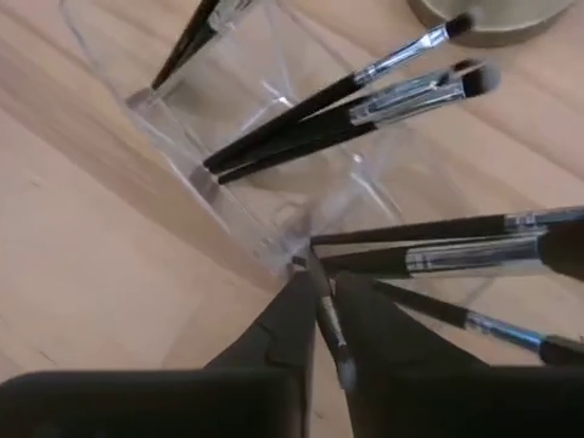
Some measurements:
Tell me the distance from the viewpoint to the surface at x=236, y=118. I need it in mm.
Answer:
227
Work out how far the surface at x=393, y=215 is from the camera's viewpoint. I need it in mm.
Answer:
213
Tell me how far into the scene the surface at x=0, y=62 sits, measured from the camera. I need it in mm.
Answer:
242
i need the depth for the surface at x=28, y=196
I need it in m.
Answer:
0.235
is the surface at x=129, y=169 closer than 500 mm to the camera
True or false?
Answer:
True.
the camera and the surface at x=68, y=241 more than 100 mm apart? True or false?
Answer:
True.
